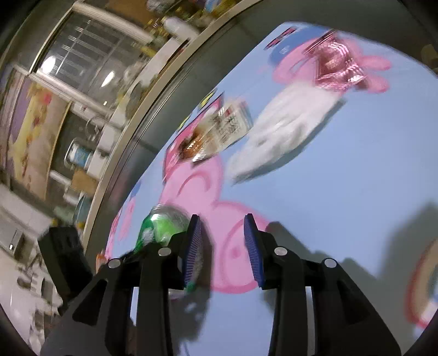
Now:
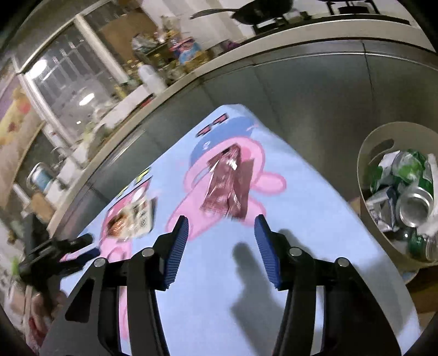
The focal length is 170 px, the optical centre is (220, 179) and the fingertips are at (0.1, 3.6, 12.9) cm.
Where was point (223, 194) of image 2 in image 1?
[339, 71]
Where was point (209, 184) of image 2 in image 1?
[315, 67]
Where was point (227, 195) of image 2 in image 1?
[344, 70]
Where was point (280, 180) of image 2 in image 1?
[383, 60]
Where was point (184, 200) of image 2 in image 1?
[287, 89]
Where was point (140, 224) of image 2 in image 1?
[229, 130]
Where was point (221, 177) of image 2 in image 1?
[330, 57]
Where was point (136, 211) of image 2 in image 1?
[218, 121]
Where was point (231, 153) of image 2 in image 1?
[332, 38]
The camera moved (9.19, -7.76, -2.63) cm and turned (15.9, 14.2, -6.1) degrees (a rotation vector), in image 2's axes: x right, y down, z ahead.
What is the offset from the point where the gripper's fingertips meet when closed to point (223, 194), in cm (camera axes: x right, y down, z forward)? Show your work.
Match in image 1: (339, 71)
Lens distortion: too large to triangulate
Estimated depth ~ 18.9 cm
Right of the camera = (x - centre x) * depth / focal length = (223 - 220) * 18.9 / 170 = 0.3 cm
Down from the camera = (y - centre y) * depth / focal length = (194 - 179) * 18.9 / 170 = 1.7 cm
Offset = (right, down, depth) - fingertips = (0.3, 1.7, 18.9) - (0.1, 3.6, 12.9) = (0.2, -1.9, 6.0) cm
Between the fingers? no
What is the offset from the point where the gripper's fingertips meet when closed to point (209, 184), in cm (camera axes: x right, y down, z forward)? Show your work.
Match in image 1: (315, 67)
Lens distortion: too large to triangulate
Estimated depth ~ 22.8 cm
Right of the camera = (x - centre x) * depth / focal length = (209 - 220) * 22.8 / 170 = -1.5 cm
Down from the camera = (y - centre y) * depth / focal length = (184 - 179) * 22.8 / 170 = 0.7 cm
Offset = (right, down, depth) - fingertips = (-1.5, 0.7, 22.8) - (0.1, 3.6, 12.9) = (-1.6, -2.9, 9.9) cm
Between the fingers? no
